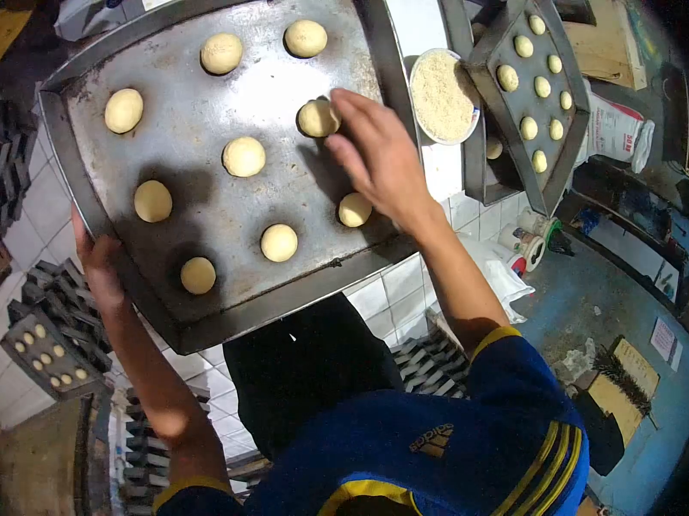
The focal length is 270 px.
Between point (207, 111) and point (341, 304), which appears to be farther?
point (341, 304)

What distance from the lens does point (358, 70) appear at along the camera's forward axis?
0.313m

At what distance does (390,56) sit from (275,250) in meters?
0.336

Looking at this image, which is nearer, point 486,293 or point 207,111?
point 207,111

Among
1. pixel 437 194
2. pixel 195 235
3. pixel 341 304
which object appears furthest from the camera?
pixel 341 304

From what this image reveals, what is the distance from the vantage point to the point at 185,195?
0.291m

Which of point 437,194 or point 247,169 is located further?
point 437,194

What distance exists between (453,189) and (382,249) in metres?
0.197

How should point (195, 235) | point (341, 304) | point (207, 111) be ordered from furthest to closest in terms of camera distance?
point (341, 304) > point (195, 235) > point (207, 111)

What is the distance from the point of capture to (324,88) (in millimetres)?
308

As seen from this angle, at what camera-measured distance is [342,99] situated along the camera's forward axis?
261 mm

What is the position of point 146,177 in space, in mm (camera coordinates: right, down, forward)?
(-240, -102, 253)

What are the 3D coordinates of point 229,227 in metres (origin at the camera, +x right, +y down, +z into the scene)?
(-0.156, -0.042, 0.340)

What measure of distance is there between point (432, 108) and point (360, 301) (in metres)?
1.384

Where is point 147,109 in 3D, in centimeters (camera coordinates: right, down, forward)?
(-23.1, -18.3, 22.0)

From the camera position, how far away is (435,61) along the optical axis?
298mm

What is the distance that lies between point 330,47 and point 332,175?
19.3 centimetres

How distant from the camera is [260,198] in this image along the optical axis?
1.118 feet

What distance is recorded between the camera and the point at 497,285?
1.420m

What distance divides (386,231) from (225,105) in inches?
12.58

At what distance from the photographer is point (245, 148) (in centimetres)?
27.8

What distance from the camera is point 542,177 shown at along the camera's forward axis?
509mm

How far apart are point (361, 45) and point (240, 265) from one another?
37.1 centimetres
